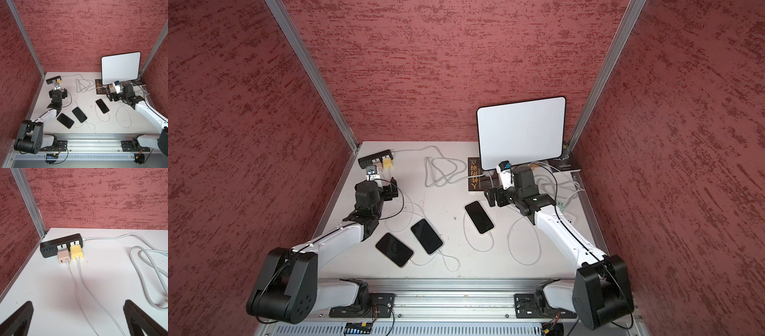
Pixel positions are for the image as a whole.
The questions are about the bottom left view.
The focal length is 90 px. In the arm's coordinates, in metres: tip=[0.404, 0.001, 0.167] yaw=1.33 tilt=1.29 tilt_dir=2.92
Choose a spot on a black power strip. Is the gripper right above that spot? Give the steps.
Black power strip: at (61, 245)
Where the gripper would land: (84, 333)
Gap right in the image ≈ -0.070 m
Gap up in the image ≈ 0.232 m
Image right, in the arm's axes = (cos(yaw), sin(yaw)) = (cos(1.33), sin(1.33)) = (0.238, 0.971)
Image up, in the arm's axes = (-sin(yaw), cos(yaw)) = (-0.971, 0.238)
Move = gap right · image right + gap up · image up = -0.070 · (0.238, 0.971) + 0.232 · (-0.971, 0.238) = (-0.242, -0.013) m
New position = tip + move = (0.404, 0.001) + (-0.242, -0.013) = (0.162, -0.012) m
Length of the move = √((-0.242)² + (-0.013)²) = 0.242 m
Lined up (within 0.02 m)? 0.242 ≥ 0.02, so no
